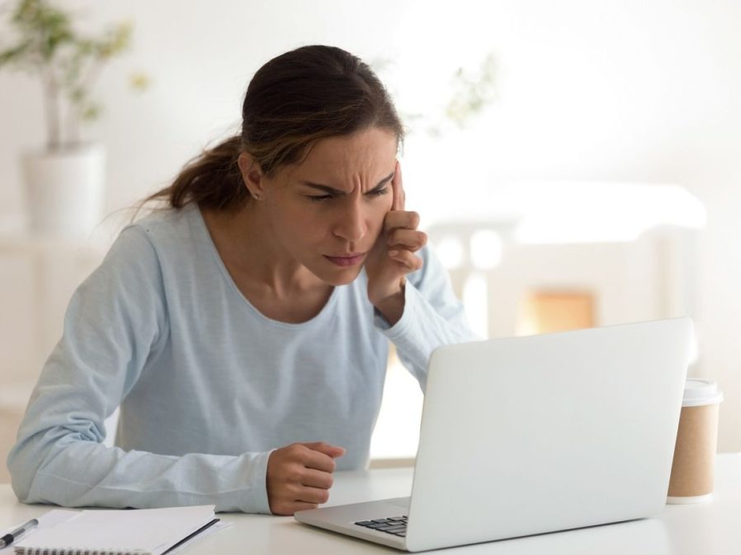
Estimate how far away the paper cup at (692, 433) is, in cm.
295.4
